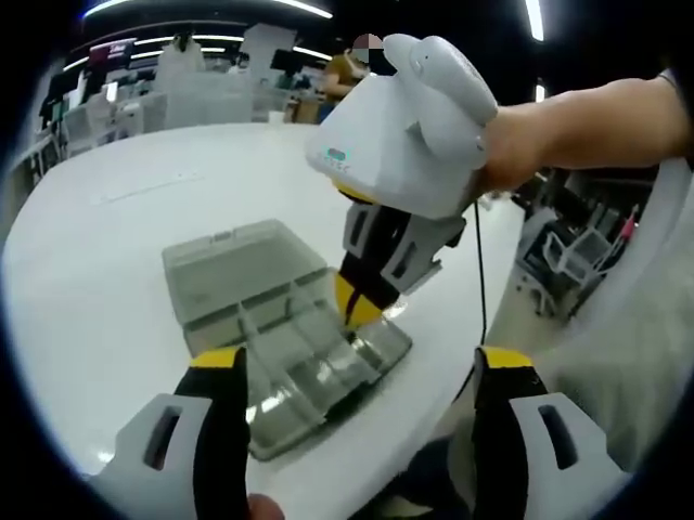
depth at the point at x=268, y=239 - 11.5 in
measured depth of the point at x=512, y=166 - 4.2 in
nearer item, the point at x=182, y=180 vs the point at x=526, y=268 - the point at x=182, y=180
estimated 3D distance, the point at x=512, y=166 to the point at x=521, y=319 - 84.6 in
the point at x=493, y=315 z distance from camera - 13.0 in
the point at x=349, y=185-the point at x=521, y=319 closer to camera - the point at x=349, y=185
